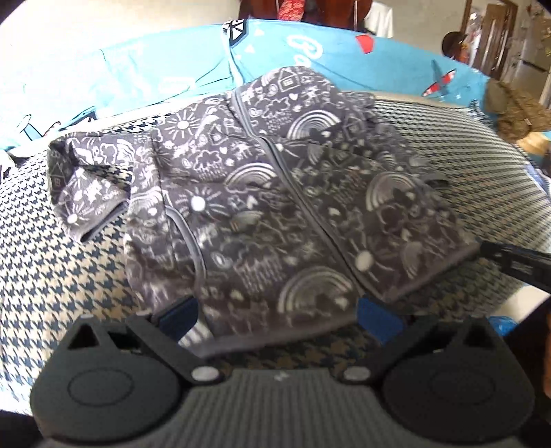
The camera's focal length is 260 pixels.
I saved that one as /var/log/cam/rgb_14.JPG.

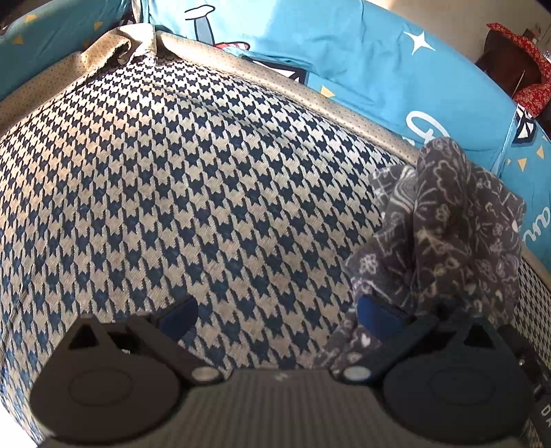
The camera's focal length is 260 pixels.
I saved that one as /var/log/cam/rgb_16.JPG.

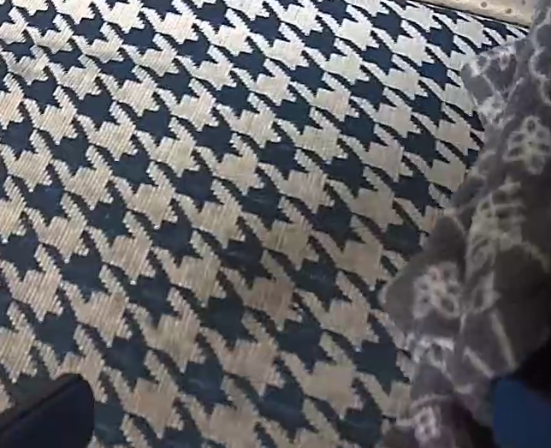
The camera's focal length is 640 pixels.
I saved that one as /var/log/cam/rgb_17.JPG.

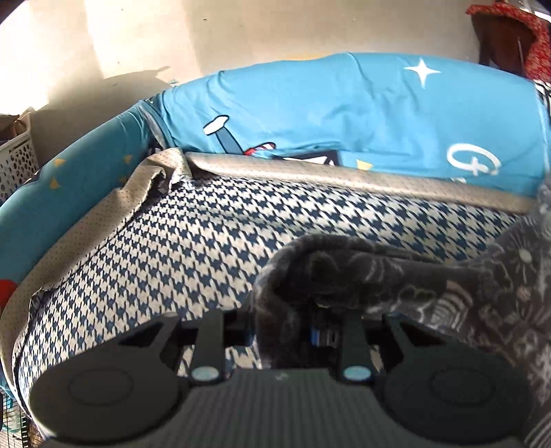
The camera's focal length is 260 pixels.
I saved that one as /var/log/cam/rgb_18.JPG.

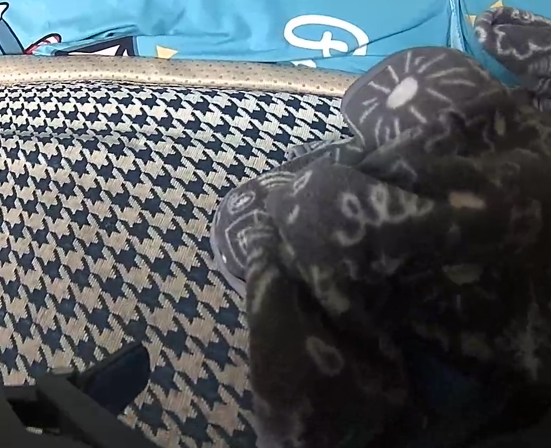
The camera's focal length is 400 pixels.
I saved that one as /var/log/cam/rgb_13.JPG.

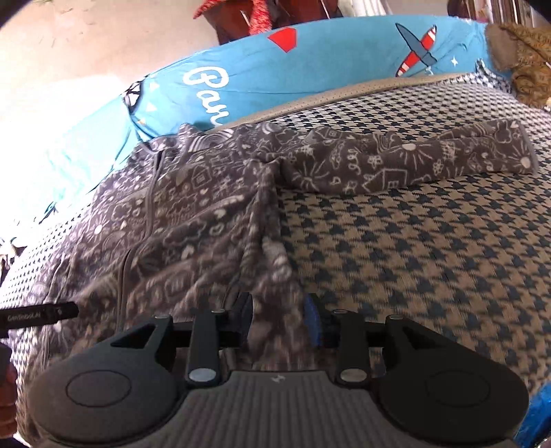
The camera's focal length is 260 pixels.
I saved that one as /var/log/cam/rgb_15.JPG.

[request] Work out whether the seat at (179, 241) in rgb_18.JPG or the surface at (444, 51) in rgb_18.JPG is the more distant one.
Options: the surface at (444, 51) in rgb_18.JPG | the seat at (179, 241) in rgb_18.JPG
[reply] the surface at (444, 51) in rgb_18.JPG
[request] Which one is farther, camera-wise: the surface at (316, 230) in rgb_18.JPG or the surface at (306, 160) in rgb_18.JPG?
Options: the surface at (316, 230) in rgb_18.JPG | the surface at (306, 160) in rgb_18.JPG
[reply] the surface at (306, 160) in rgb_18.JPG
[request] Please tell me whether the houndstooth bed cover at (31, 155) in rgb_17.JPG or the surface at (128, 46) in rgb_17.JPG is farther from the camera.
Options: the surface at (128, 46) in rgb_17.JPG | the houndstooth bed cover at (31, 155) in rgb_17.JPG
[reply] the surface at (128, 46) in rgb_17.JPG
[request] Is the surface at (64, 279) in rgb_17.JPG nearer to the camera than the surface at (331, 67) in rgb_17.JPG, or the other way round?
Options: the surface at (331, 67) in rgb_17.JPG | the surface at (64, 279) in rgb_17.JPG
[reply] the surface at (64, 279) in rgb_17.JPG
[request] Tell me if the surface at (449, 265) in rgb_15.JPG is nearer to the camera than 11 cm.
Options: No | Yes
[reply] No
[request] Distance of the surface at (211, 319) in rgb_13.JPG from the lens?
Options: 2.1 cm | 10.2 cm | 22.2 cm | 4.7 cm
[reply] 22.2 cm
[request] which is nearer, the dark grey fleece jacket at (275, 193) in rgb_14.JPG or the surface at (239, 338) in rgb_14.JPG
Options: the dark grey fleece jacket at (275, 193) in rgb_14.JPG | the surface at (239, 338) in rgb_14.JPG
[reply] the surface at (239, 338) in rgb_14.JPG
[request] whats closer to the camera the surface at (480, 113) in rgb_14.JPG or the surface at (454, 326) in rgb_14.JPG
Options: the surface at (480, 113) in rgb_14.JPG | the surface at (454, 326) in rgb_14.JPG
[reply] the surface at (454, 326) in rgb_14.JPG
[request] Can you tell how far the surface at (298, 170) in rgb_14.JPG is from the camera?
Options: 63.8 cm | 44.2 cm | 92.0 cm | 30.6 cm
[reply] 30.6 cm
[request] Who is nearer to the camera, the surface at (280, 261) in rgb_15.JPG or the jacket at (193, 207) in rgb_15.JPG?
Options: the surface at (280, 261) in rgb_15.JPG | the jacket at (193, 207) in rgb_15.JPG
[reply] the surface at (280, 261) in rgb_15.JPG
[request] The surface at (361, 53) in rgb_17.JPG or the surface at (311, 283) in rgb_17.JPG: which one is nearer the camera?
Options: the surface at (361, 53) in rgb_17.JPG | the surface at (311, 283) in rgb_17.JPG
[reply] the surface at (311, 283) in rgb_17.JPG
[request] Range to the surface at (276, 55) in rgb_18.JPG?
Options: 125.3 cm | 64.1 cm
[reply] 64.1 cm
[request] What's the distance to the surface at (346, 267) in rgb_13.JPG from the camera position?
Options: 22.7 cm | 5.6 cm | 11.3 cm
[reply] 11.3 cm
